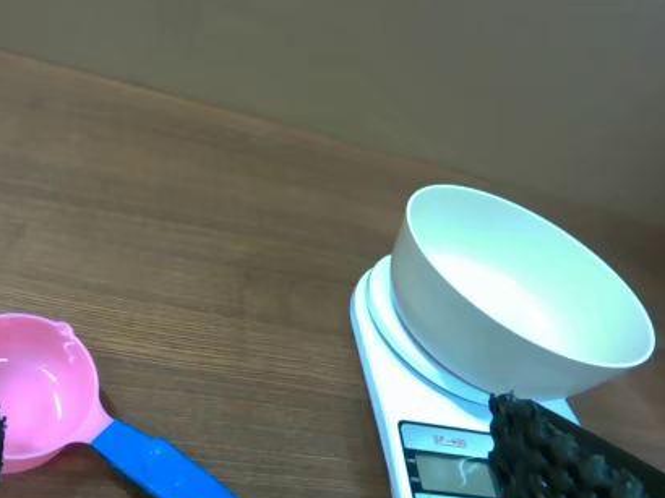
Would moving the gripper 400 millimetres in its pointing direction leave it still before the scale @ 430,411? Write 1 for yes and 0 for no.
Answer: 0
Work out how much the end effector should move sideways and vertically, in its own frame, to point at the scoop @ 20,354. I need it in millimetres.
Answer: left by 122 millimetres; down by 102 millimetres
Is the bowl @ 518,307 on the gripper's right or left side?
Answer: right
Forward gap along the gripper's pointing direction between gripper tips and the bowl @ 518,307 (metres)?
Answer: approximately 0.262 metres
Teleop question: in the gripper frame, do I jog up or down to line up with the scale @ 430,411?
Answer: down
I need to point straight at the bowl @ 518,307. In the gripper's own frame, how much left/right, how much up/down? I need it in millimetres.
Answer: right by 197 millimetres; down by 150 millimetres
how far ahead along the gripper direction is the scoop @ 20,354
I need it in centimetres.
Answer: approximately 14.6 centimetres
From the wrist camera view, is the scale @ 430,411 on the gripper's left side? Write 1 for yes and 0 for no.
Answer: 0
